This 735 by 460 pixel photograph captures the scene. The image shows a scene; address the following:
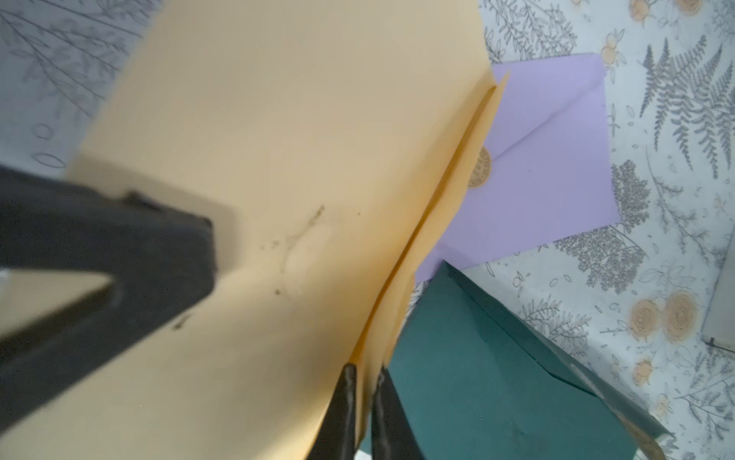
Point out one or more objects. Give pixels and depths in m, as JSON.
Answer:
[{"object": "dark green envelope", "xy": [497, 377], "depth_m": 0.164}]

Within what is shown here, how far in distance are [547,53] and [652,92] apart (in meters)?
0.098

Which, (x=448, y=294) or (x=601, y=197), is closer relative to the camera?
(x=448, y=294)

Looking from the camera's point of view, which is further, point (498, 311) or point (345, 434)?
point (498, 311)

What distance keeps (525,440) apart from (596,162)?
0.183 m

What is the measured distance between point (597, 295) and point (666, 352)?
88 mm

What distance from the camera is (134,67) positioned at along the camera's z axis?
0.112 meters

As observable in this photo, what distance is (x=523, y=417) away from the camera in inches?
6.66

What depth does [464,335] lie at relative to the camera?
0.517 feet

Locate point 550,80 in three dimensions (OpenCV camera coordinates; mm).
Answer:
(121, -91, 167)

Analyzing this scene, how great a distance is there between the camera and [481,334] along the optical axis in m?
0.160

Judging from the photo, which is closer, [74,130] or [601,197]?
[74,130]

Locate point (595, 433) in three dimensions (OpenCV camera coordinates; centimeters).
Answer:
(16.7, 13.7, 18.5)

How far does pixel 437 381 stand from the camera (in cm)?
15.4

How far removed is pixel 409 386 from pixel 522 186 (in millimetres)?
135

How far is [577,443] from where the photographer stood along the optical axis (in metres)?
0.182

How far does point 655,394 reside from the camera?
0.202 m

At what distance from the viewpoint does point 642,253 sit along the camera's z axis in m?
0.194
